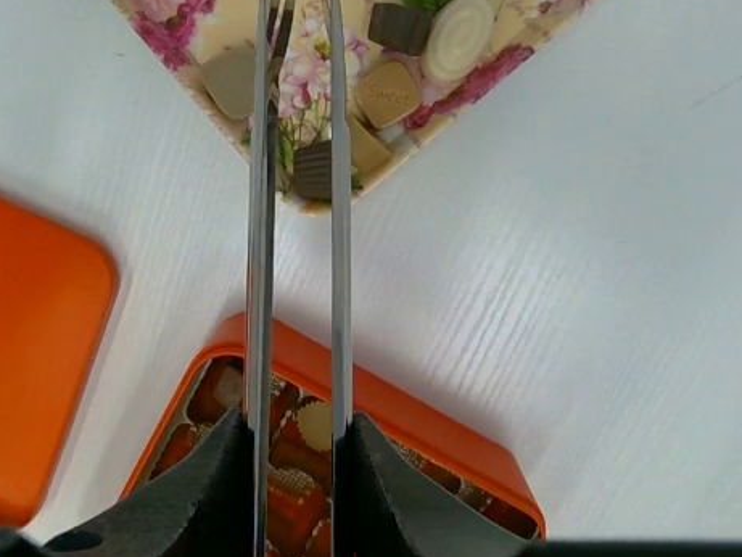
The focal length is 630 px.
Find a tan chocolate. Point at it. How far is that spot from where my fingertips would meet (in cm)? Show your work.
Where the fingertips would meet: pixel (296, 421), depth: about 14.9 cm
Tan chocolate: pixel (387, 92), depth: about 27.5 cm
Ahead = object depth - fingertip depth = 27.5 - 14.9 = 12.6 cm
Right of the fingertips: about 3.7 cm
Down from the fingertips: about -12.9 cm
Total distance = sqrt(ahead^2 + right^2 + down^2) = sqrt(12.6^2 + 3.7^2 + (-12.9)^2) = 18.4 cm
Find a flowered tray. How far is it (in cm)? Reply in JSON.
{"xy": [189, 8], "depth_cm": 27.8}
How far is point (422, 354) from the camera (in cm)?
32.3
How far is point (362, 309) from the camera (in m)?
0.318
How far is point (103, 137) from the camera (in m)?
0.301
